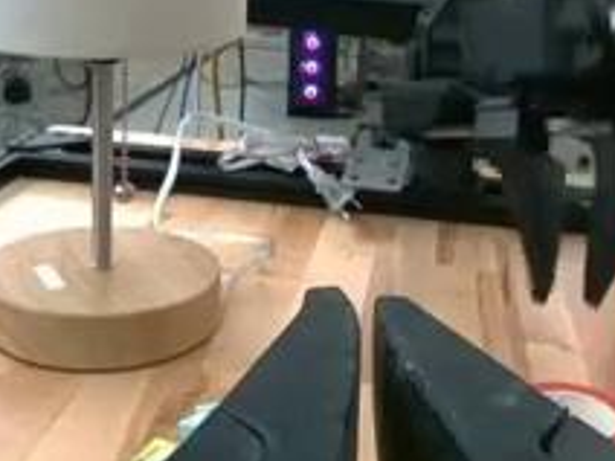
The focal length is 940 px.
The range from the camera to the spot at (42, 24) is 45.9 cm.
The range from the camera to the spot at (207, 27) is 48.8 cm.
The range from the camera to the spot at (555, 424) is 7.5 cm.
The range from the camera to the spot at (271, 15) is 121.6 cm.
The range from the camera to the spot at (488, 305) is 66.0 cm.
The range from the camera to the spot at (250, 320) is 61.6 cm.
The spot at (436, 346) lies at roughly 9.2 cm from the camera.
Between the spot at (250, 320) and the spot at (488, 305), the distance is 16.8 cm.
